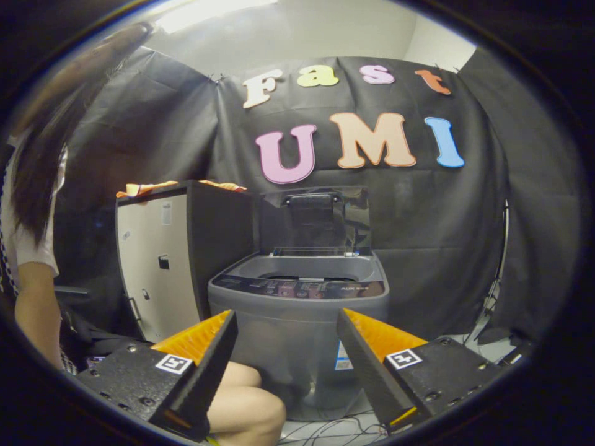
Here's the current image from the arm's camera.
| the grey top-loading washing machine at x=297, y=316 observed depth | 34.1 cm |
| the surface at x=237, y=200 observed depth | 58.1 cm |
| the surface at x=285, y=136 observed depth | 87.1 cm |
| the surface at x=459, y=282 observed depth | 69.2 cm |
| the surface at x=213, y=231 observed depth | 47.4 cm |
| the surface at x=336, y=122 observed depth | 80.1 cm |
